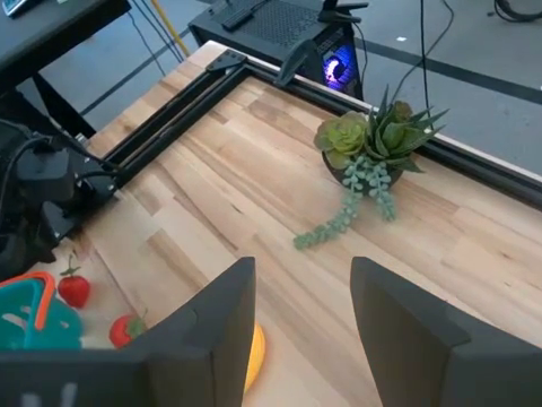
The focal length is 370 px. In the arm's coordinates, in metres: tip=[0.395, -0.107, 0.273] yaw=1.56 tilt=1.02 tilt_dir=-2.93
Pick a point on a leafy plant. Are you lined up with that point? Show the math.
Leafy plant: pixel (374, 147)
Where the gripper would land if lowered vertically: (394, 400)
Offset right in the picture: about 0.029 m, ignoring height (the point only appears left of the landing spot because of the viewpoint)
Offset up in the picture: about 0.226 m
Picture right, in the arm's axes = (cos(yaw), sin(yaw)) = (cos(1.56), sin(1.56)) = (0.011, 1.000)
Picture up, in the arm's axes = (-sin(yaw), cos(yaw)) = (-1.000, 0.011)
Move = offset right * picture right + offset up * picture up = 0.029 * (0.011, 1.000) + 0.226 * (-1.000, 0.011) = (-0.226, 0.031) m
New position = tip + move = (0.395, -0.107) + (-0.226, 0.031) = (0.169, -0.076) m
Length of the move = sqrt((-0.226)^2 + 0.031^2) = 0.228 m
Lined up (within 0.02 m)? 0.228 >= 0.02, so no
